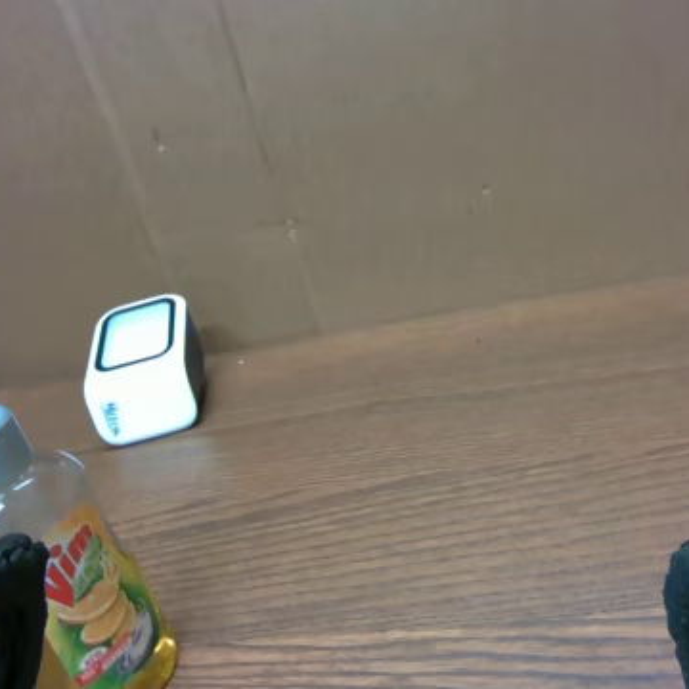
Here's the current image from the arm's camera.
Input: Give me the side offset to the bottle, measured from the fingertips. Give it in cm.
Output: left 14.6 centimeters
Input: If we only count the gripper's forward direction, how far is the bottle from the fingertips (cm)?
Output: roughly 13.5 centimeters
